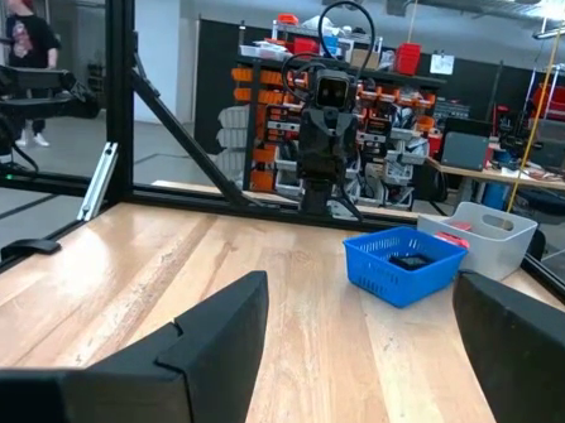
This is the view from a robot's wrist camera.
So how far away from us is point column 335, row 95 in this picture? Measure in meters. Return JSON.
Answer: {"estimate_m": 0.59}
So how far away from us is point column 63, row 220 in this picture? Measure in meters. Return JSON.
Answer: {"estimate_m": 0.71}
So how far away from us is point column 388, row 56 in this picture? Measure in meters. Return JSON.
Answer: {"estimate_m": 2.39}
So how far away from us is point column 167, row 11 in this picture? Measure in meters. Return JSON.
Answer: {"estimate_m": 5.01}
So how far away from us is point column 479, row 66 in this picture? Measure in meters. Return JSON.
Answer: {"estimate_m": 4.58}
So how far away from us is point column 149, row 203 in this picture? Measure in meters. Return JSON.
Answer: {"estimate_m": 0.77}
